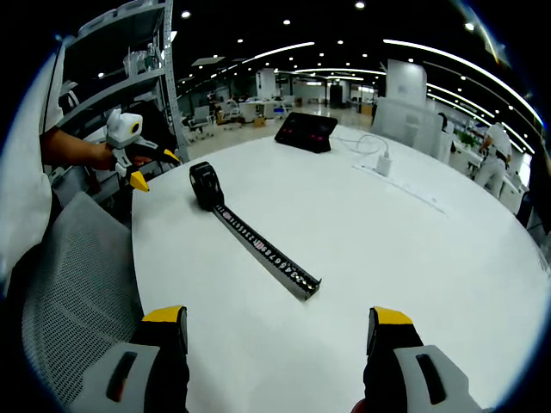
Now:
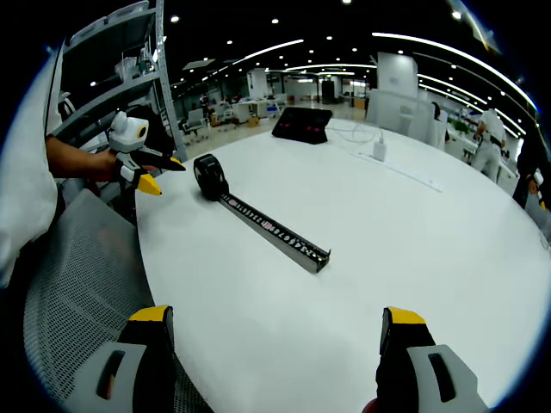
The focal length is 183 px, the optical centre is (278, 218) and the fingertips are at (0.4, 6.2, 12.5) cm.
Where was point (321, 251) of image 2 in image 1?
[311, 279]
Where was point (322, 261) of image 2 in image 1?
[311, 289]
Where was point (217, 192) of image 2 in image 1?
[211, 202]
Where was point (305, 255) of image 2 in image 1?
[294, 281]
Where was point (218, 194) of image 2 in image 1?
[212, 204]
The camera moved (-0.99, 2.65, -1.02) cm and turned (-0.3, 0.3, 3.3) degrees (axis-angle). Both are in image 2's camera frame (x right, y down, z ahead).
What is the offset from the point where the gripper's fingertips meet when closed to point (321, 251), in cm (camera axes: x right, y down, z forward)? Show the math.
Match in image 1: (311, 279)
Lens distortion: small
Corrected for the turn = (311, 279) rotated by (0.3, -0.3, -3.3) degrees = (313, 276)
Parallax in y = 276 - 251 = 25 px
Pixels from centre = 276 - 218 = 58 px
Depth = (focal length * move down - pixels from centre * move ahead) / parallax = (183 * 2.65 - 58 * (-1.02)) / 25 = (484.95 - (-59.16)) / 25 = 544.11 / 25 = 21.8 cm
Right of the camera ~ 5.3 cm
Down from the camera ~ 4.1 cm
Offset = (right, down, depth) - fingertips = (5.3, 4.1, 21.8) - (0.4, 6.2, 12.5) = (4.9, -2.1, 9.3) cm
Between the fingers? no
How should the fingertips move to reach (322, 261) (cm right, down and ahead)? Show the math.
Match in image 1: (311, 289)
Lens distortion: too large to triangulate
Depth ~ 20.2 cm
Right of the camera ~ 5.1 cm
Down from the camera ~ 4.9 cm
Offset = (right, down, depth) - fingertips = (5.1, 4.9, 20.2) - (0.4, 6.2, 12.5) = (4.7, -1.3, 7.7) cm
Between the fingers? no
